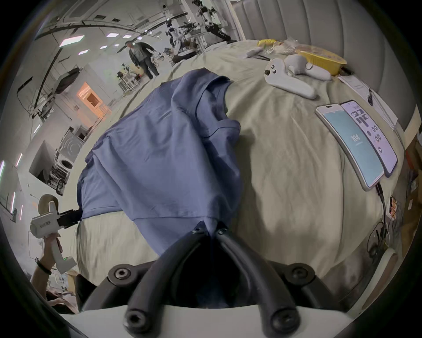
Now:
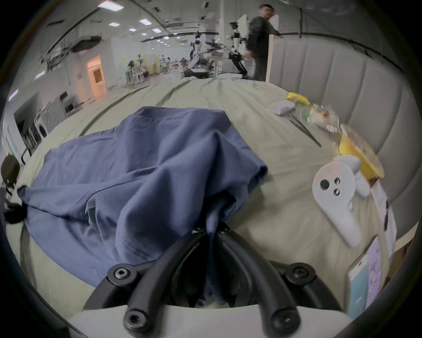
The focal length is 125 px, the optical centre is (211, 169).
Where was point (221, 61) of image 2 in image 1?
[202, 36]
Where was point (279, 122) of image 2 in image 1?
[245, 61]
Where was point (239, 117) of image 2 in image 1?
[218, 68]
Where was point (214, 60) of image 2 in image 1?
[196, 38]
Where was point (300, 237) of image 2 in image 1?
[255, 95]
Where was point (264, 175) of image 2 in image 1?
[228, 80]
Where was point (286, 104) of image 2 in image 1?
[252, 49]
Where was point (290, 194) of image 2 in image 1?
[247, 84]
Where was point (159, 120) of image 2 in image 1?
[172, 84]
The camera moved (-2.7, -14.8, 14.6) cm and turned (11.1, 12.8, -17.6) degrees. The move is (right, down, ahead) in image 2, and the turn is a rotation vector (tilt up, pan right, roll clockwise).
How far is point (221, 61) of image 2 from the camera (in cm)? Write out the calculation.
Match in image 1: (202, 36)
Lens distortion: too large to triangulate
Depth ≈ 308.2 cm
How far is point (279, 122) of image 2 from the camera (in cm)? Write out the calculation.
Match in image 1: (245, 61)
Lens distortion: too large to triangulate
Depth ≈ 25.8 cm
